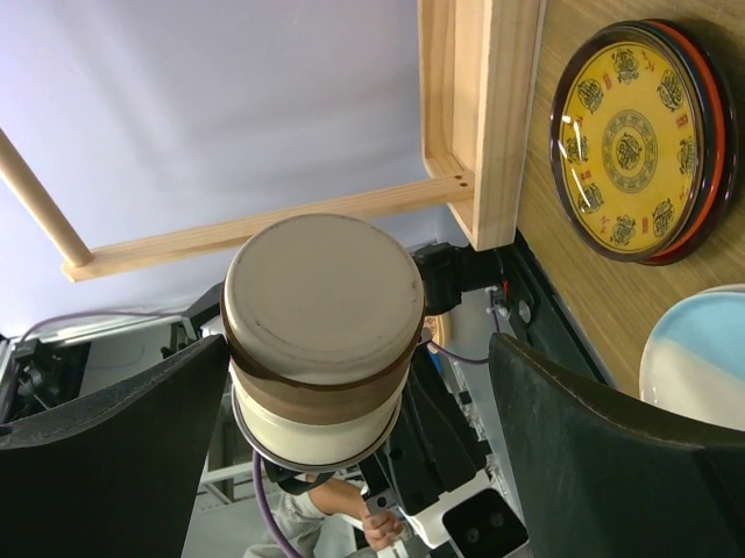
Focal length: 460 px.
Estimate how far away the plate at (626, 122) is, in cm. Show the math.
True size ≈ 14.6 cm
Edges: (628, 27), (628, 259)
Apparent size = 259 − 27 = 232 px
Depth = focal length × true size ÷ apparent size = 460 × 14.6 ÷ 232 = 28.9 cm
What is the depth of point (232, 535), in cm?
234.4
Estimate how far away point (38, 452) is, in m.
0.065
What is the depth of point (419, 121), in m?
0.773
